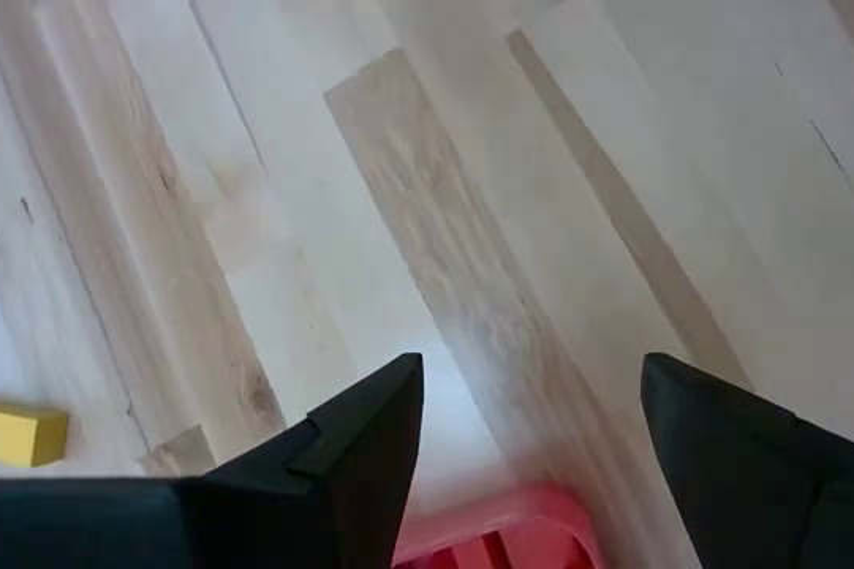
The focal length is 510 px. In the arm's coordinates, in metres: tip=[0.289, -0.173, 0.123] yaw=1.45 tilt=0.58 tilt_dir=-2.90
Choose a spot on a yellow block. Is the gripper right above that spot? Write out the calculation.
Yellow block: pixel (21, 432)
Spot straight below the gripper: (573, 383)
Error right in the picture ≈ -0.272 m
Error up in the picture ≈ -0.025 m
Picture right, in the arm's axes = (cos(yaw), sin(yaw)) = (cos(1.45), sin(1.45)) = (0.121, 0.993)
Picture up, in the arm's axes = (-sin(yaw), cos(yaw)) = (-0.993, 0.121)
Move = error right × picture right + error up × picture up = -0.272 × (0.121, 0.993) + (-0.025) × (-0.993, 0.121) = (-0.008, -0.273) m
Target = tip + move = (0.289, -0.173) + (-0.008, -0.273) = (0.281, -0.446) m
Length of the move = √((-0.008)² + (-0.273)²) = 0.273 m
Lined up (within 0.02 m)? 0.273 ≥ 0.02, so no
